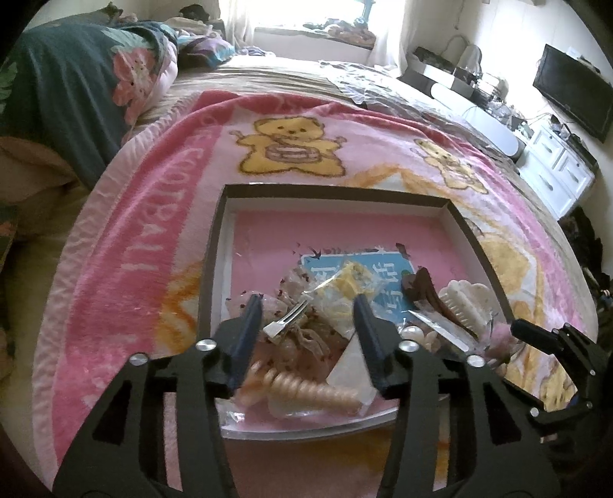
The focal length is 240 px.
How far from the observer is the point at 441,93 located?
5.324ft

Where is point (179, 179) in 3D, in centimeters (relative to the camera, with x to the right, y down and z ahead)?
(-17.0, -8.8, 27.7)

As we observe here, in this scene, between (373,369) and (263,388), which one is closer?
(373,369)

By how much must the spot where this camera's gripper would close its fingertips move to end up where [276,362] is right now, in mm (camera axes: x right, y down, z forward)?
(-21, 49, 21)

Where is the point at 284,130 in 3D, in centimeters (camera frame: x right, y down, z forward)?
(-4.1, -20.9, 40.0)

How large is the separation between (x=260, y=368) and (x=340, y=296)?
0.266 feet

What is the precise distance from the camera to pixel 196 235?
0.231m

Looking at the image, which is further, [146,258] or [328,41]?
[328,41]

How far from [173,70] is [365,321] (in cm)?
78.9

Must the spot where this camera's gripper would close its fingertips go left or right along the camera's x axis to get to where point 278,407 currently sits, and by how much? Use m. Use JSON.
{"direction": "left", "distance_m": 0.019}

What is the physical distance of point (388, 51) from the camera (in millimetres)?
1824

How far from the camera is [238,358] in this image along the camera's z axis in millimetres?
74

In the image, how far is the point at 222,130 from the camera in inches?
14.72

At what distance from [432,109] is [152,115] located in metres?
1.117

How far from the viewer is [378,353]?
0.244 feet

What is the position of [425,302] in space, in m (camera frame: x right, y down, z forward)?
(0.118, 0.057, 0.206)

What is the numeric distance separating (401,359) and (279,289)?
0.141 metres

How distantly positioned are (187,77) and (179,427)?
1.028m

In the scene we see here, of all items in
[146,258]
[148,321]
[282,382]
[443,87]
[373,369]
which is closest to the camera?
[373,369]

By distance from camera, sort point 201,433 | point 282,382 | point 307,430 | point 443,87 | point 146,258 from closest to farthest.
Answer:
point 201,433
point 307,430
point 282,382
point 146,258
point 443,87

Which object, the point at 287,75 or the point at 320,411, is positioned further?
the point at 287,75

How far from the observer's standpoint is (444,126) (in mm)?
659

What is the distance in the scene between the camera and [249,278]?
21.0 cm

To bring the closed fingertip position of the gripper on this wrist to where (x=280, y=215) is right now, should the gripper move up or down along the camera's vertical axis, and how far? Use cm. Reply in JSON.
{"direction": "up", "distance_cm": 6.7}

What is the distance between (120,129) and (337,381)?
1.324 ft

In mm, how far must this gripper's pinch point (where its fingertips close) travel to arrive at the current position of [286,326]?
36

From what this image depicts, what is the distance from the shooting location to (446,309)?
20.6cm
